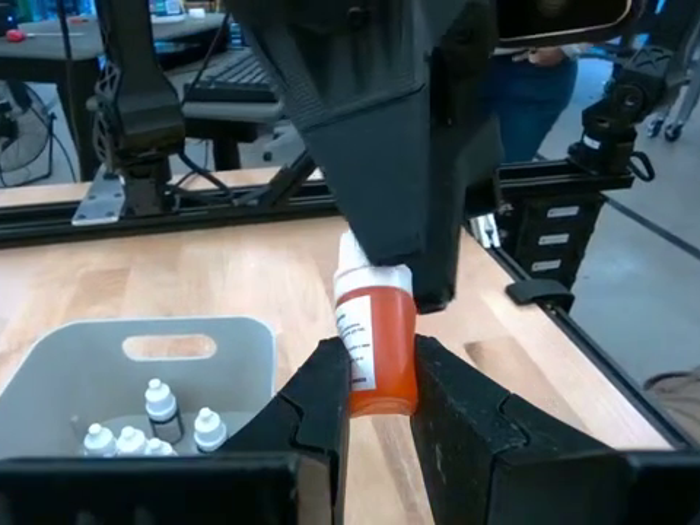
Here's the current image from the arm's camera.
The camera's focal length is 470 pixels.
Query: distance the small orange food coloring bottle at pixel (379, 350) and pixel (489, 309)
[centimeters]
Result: 35.9 cm
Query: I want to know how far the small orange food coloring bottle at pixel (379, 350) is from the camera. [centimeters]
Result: 9.1 cm
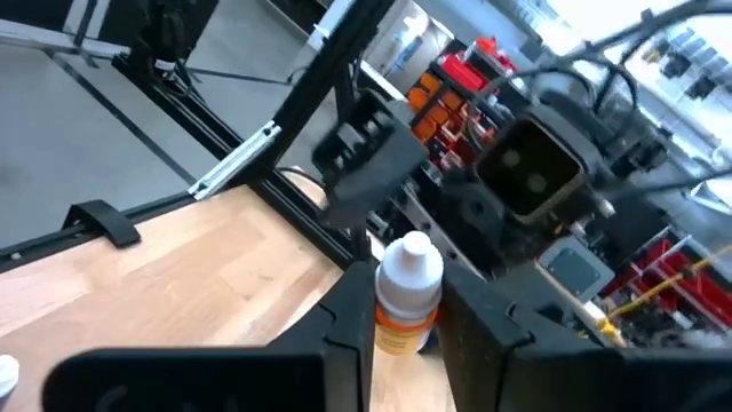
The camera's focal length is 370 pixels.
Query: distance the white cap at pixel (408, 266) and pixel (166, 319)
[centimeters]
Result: 31.0 cm
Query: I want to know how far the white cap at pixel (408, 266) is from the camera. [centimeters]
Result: 8.7 cm
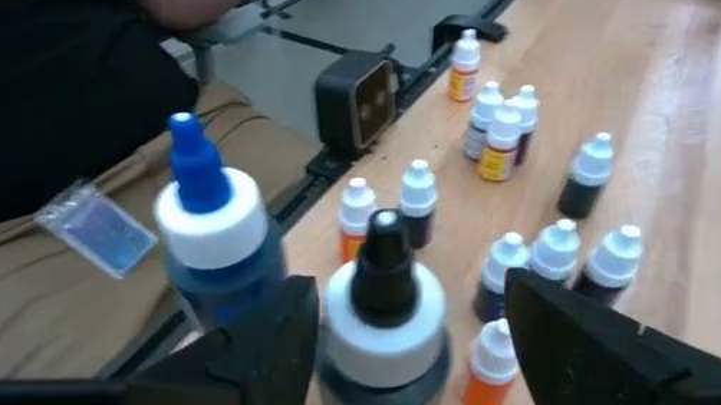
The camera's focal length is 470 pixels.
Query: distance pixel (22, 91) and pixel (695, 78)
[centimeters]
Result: 59.6 cm
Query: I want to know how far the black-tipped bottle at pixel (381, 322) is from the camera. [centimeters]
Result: 9.6 cm
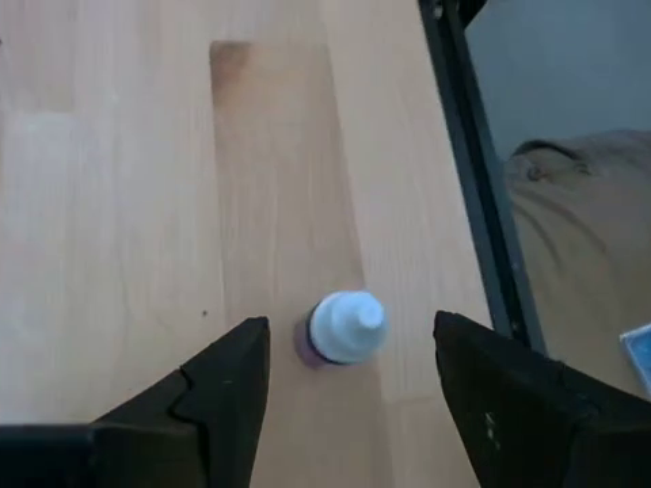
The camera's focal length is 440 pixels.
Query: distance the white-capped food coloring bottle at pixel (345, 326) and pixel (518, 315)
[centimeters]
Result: 8.5 cm
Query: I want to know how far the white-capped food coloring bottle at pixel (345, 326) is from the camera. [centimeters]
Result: 10.7 cm
